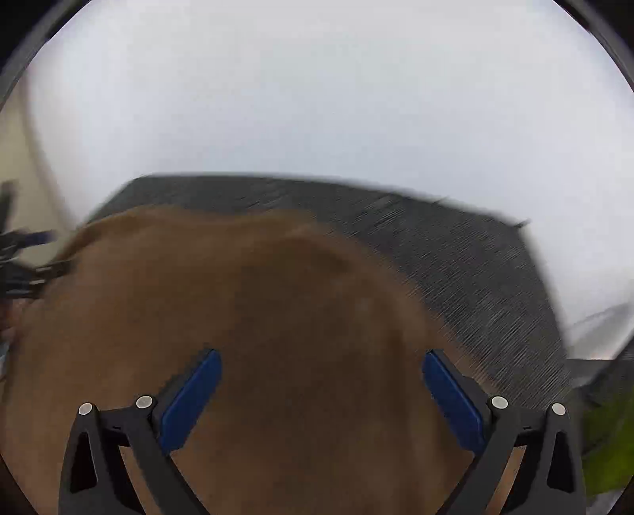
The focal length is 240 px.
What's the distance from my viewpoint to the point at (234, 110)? ~0.31 m
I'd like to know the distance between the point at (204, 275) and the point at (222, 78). ~0.31 m
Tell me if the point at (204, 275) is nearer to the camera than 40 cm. yes
